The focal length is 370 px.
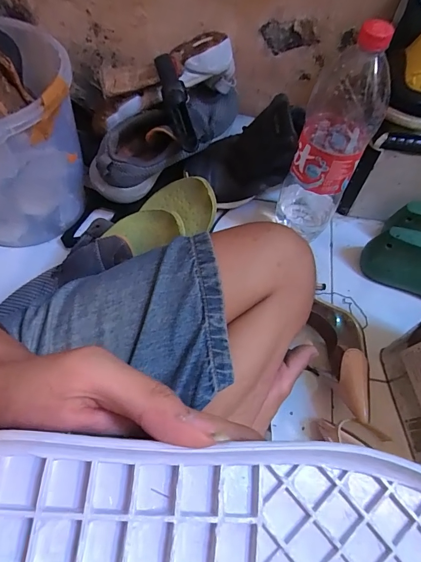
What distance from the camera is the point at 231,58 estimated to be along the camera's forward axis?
1.871ft

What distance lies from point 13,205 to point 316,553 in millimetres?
538

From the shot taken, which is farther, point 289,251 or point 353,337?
point 353,337

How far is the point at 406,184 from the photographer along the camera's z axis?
0.578 m

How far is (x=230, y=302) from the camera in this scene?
388 mm

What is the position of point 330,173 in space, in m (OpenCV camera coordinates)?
(0.152, -0.137, 0.473)

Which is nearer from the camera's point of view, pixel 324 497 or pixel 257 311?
pixel 324 497

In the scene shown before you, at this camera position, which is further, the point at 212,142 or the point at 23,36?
the point at 212,142

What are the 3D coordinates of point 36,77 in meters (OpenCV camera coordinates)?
(-0.258, -0.301, 0.550)

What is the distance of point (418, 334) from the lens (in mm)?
456

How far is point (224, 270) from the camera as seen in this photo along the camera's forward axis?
15.60 inches

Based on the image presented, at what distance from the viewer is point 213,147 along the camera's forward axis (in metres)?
0.618

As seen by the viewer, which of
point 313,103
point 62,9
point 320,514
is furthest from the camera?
point 62,9

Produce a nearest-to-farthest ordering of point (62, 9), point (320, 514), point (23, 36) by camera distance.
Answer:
point (320, 514)
point (23, 36)
point (62, 9)

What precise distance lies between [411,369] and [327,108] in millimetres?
339

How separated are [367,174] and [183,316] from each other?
1.318 ft

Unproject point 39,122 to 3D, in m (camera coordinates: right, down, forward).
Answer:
(-0.201, -0.186, 0.437)

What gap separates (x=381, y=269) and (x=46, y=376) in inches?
21.27

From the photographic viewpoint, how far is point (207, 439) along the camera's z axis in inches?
5.54

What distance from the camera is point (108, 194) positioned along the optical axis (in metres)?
0.580

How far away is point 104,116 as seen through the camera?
1.922 ft

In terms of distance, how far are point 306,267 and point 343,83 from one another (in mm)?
192

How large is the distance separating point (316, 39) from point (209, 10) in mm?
172
